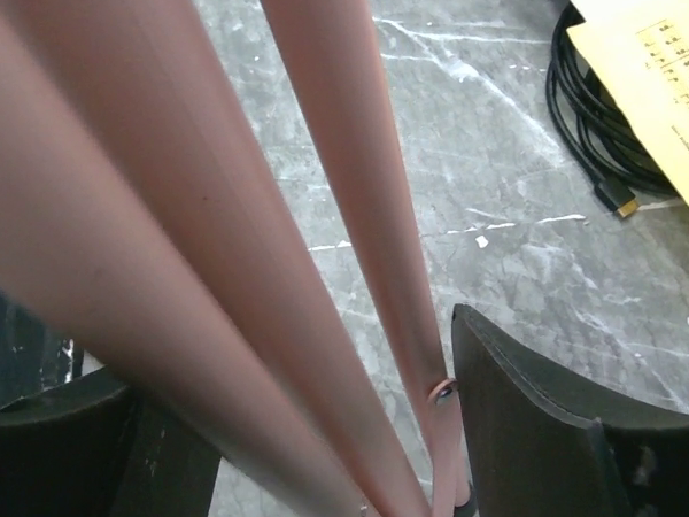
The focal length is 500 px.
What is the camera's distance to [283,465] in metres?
0.100

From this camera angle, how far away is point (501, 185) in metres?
0.305

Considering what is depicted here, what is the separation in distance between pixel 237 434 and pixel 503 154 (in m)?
0.270

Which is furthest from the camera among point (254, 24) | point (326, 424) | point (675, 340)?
point (254, 24)

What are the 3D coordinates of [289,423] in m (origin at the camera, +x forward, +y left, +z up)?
(0.097, 0.010, -0.032)

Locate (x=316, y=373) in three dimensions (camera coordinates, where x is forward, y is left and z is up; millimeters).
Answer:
(100, 5, -23)

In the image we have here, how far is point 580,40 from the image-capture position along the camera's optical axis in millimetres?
278

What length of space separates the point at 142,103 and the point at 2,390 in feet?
1.083

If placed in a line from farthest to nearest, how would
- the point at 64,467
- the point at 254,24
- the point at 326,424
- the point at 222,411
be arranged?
1. the point at 254,24
2. the point at 326,424
3. the point at 222,411
4. the point at 64,467

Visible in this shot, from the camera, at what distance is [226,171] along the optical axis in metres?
0.074

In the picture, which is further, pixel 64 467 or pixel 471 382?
pixel 471 382

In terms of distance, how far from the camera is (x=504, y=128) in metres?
0.316

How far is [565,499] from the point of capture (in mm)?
63

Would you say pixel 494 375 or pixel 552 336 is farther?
pixel 552 336

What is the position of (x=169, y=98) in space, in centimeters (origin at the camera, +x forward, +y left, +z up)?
(6.6, 2.3, 2.1)

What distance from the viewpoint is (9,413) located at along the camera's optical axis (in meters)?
0.070

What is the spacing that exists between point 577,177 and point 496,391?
24.4 cm

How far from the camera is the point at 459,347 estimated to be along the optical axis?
5.19 inches

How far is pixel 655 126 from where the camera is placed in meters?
0.263

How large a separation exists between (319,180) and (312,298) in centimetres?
24.0

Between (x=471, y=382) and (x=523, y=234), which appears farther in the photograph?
(x=523, y=234)

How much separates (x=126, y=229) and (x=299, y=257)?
3.2 cm

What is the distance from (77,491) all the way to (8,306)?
0.325 meters
